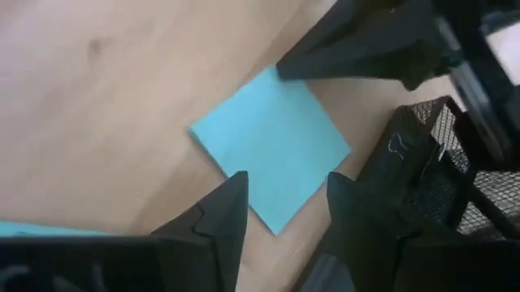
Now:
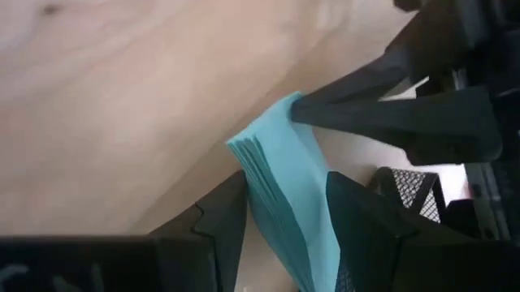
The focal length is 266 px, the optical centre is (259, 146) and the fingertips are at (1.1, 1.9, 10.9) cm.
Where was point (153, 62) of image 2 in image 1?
[161, 65]
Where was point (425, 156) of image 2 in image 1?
[412, 76]
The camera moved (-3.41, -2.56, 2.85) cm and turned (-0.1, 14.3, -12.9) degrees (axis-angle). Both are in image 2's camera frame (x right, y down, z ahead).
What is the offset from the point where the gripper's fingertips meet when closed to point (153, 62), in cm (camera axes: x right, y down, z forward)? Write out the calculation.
Same point in image 1: (161, 65)
Lens distortion: small
Corrected for the turn = (161, 65) rotated by (0.1, -14.3, 12.9) degrees = (101, 24)
Shift in x = 101 - 153 = -52 px
Pixels from centre = 101 - 259 = -158 px
Depth = (focal length * move right - pixels from centre * move ahead) / shift = (266 * (-3.41) - (-158) * 2.85) / (-52) = (-907.06 - (-450.3)) / (-52) = -456.76 / (-52) = 8.8 cm
Right of the camera = (x - centre x) * depth / focal length = (153 - 259) * 8.8 / 266 = -3.5 cm
Down from the camera = (y - centre y) * depth / focal length = (62 - 146) * 8.8 / 266 = -2.8 cm
Offset = (right, down, depth) - fingertips = (-3.5, -2.8, 8.8) - (1.1, 1.9, 10.9) = (-4.6, -4.7, -2.1) cm
Would closing now pinch that exact spot? no
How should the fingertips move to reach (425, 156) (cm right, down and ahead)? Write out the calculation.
Same point in image 1: (412, 76)
Lens distortion: small
Corrected for the turn = (412, 76) rotated by (0.1, -14.3, 12.9) degrees = (344, 108)
Shift in x = 344 - 425 = -81 px
Pixels from centre = 344 - 259 = 85 px
Depth = (focal length * move right - pixels from centre * move ahead) / shift = (266 * (-3.41) - 85 * 2.85) / (-81) = (-907.06 - 242.25) / (-81) = -1149.31 / (-81) = 14.2 cm
Right of the camera = (x - centre x) * depth / focal length = (425 - 259) * 14.2 / 266 = 8.9 cm
Down from the camera = (y - centre y) * depth / focal length = (156 - 146) * 14.2 / 266 = 0.5 cm
Offset = (right, down, depth) - fingertips = (8.9, 0.5, 14.2) - (1.1, 1.9, 10.9) = (7.8, -1.4, 3.3) cm
Would closing now pinch that exact spot? no
